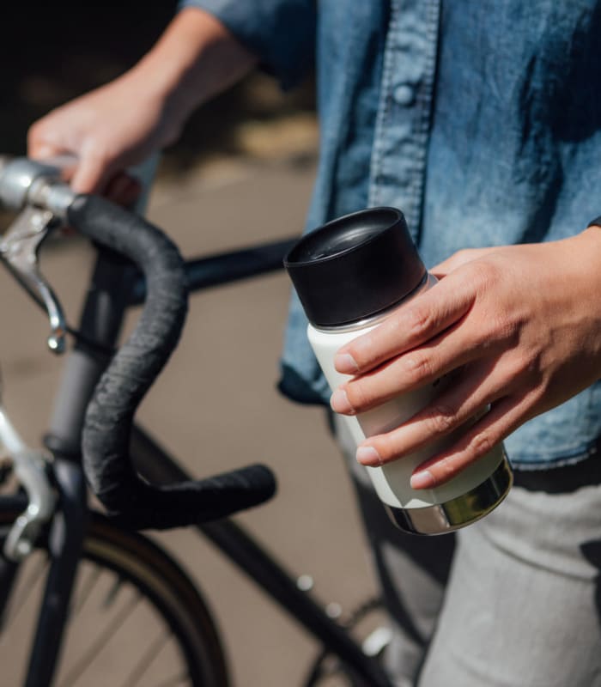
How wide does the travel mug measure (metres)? 0.075 metres.
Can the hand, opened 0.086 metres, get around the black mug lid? Yes.
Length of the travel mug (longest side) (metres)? 0.172 metres.
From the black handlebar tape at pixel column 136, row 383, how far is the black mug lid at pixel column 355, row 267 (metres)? 0.160 metres.
